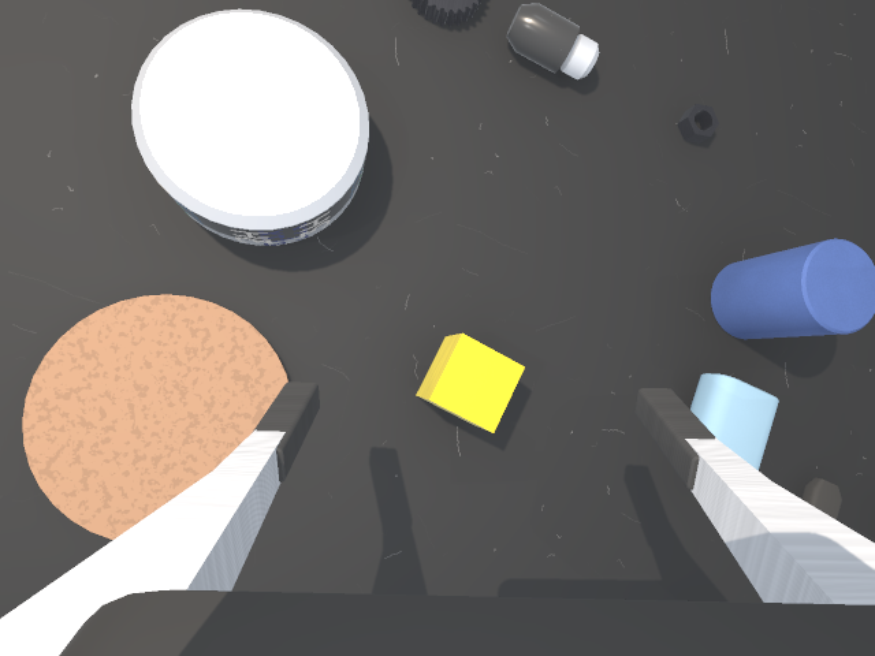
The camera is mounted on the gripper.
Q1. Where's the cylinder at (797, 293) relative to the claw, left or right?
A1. Right

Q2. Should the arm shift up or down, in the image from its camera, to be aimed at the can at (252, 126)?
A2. Up

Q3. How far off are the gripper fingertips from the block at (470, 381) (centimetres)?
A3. Approximately 5.7 cm

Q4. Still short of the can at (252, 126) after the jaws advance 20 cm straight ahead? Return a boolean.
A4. False

